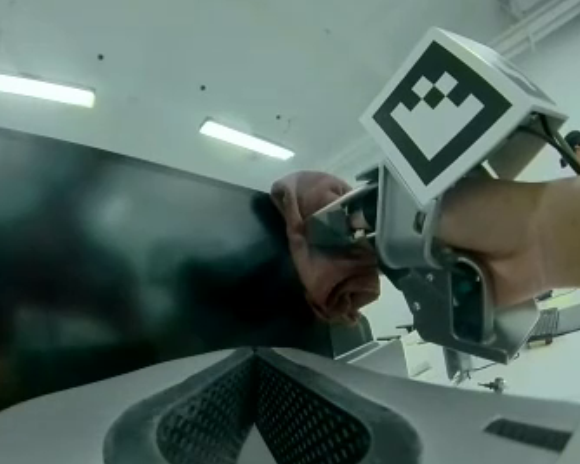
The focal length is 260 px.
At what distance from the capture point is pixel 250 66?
233.3 centimetres

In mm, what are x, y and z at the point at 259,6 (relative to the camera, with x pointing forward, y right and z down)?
(1773, -199, -1915)

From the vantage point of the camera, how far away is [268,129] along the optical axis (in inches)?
127.41

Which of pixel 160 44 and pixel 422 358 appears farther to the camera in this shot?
pixel 160 44

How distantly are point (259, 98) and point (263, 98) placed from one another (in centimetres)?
4.1

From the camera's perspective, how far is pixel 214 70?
7.376ft

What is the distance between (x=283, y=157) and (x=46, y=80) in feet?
7.968

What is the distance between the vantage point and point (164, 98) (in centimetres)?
231.4

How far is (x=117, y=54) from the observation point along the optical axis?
173.1cm

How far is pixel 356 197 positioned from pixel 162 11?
8.124 feet

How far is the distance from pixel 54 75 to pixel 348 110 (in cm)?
333.0

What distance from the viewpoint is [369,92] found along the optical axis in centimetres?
298.1

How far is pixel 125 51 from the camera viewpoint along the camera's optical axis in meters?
1.739

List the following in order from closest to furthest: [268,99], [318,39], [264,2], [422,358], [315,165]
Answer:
[422,358] < [264,2] < [318,39] < [268,99] < [315,165]

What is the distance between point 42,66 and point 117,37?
2.576 feet

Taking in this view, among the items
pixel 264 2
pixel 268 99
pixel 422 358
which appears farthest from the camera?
pixel 268 99

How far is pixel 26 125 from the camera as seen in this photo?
180.5 cm

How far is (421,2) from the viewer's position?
76.01 inches

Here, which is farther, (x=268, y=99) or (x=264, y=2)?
(x=268, y=99)

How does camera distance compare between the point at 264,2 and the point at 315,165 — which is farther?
the point at 315,165

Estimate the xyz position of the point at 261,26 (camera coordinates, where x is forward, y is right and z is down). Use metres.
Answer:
(1.962, -0.207, -1.844)

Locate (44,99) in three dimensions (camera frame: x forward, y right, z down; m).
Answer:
(1.699, -2.355, -1.292)

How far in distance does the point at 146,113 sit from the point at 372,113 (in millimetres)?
3002
